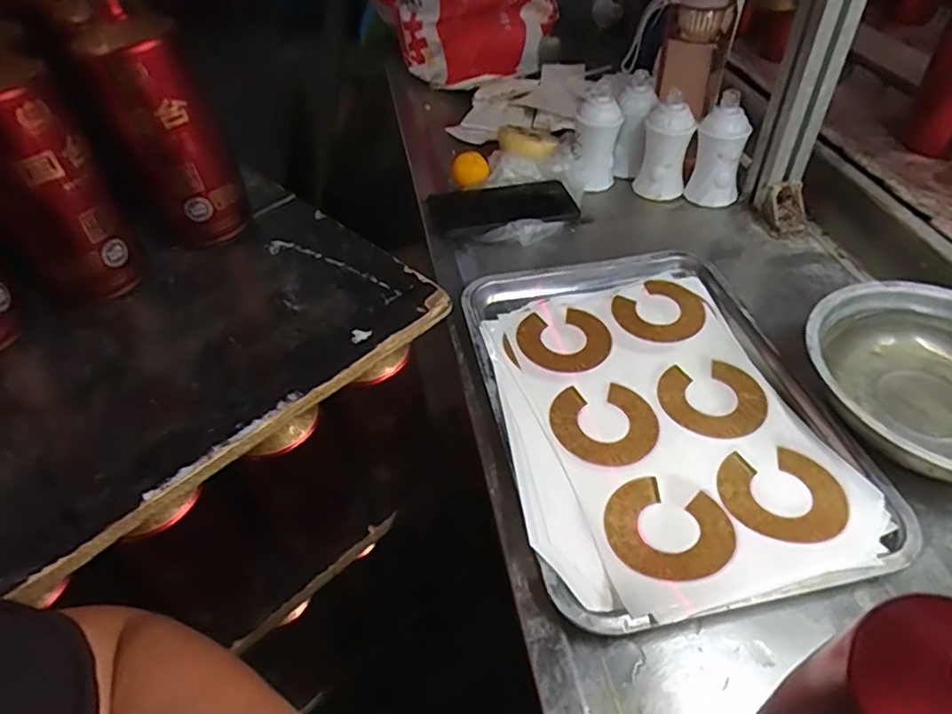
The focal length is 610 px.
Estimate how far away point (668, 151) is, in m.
0.685
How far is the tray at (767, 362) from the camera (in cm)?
49.4
